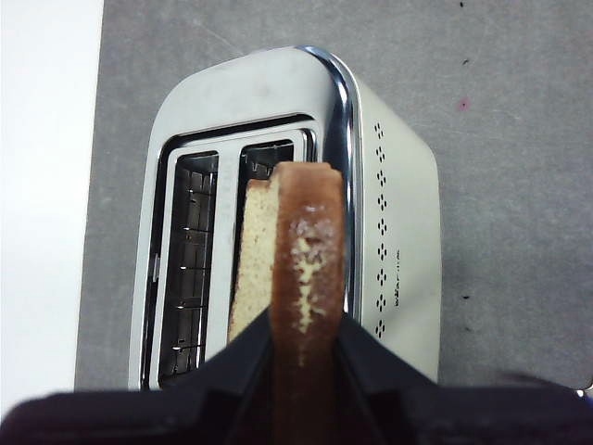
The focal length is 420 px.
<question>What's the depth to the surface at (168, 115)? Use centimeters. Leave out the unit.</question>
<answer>28.2</answer>
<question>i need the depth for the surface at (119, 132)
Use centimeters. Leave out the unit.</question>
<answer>60.3</answer>
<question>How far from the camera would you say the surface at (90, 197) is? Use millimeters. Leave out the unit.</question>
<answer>625</answer>
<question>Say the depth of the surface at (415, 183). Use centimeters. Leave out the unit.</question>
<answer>28.3</answer>
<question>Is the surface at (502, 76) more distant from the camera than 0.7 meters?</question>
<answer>No.</answer>
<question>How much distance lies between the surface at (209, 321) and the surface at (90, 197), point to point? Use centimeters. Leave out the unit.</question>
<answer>47.2</answer>
